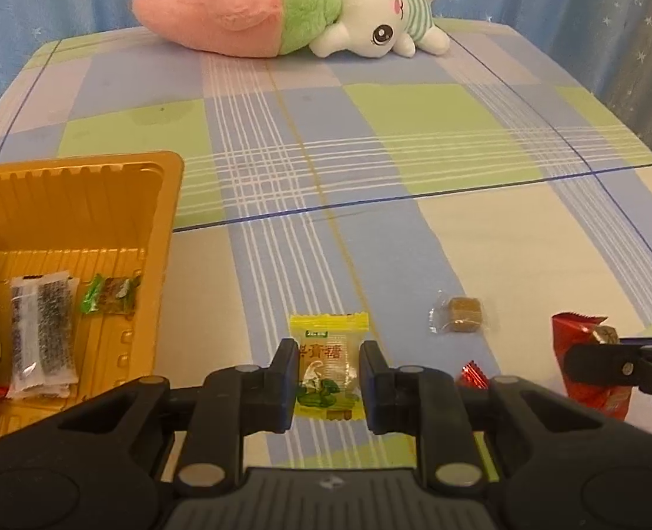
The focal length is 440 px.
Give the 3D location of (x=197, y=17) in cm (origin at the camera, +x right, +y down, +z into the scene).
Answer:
(-14.4, -27.2, 41.5)

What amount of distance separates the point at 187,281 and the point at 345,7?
14.19 inches

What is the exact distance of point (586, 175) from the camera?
1.277 ft

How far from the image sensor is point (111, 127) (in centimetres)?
37.2

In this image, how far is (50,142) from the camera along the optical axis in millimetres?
354

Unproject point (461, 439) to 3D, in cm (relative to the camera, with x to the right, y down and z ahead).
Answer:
(2.5, 3.3, 7.4)

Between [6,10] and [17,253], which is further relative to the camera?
[6,10]

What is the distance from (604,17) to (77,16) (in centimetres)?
101.9

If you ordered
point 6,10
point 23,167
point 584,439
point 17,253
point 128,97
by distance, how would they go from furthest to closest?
point 6,10 > point 128,97 > point 17,253 > point 23,167 > point 584,439

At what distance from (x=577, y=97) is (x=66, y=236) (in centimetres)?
61.5

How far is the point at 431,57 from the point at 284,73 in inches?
8.02

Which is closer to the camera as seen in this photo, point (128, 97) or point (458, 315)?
point (458, 315)

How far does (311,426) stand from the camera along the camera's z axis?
227 mm

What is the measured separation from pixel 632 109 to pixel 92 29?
1.393m

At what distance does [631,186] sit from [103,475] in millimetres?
508

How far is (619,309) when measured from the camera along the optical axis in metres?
0.289

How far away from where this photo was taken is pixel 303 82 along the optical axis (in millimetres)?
443

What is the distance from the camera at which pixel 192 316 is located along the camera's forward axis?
263mm

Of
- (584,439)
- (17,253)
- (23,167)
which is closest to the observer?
(584,439)

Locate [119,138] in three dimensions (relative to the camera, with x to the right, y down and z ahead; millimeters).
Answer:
(-192, -115, 363)

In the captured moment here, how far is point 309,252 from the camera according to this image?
30.2cm

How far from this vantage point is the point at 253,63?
18.31 inches

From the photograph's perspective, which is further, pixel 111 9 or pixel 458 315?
pixel 111 9
